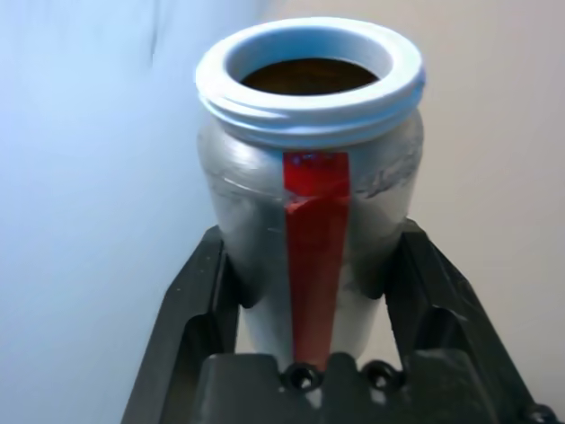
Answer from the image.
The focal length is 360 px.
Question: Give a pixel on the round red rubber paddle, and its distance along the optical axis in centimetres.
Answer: I can't see the round red rubber paddle here.

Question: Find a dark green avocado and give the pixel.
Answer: I can't see the dark green avocado here.

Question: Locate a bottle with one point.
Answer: (309,189)

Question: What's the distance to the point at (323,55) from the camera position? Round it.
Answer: 9 centimeters

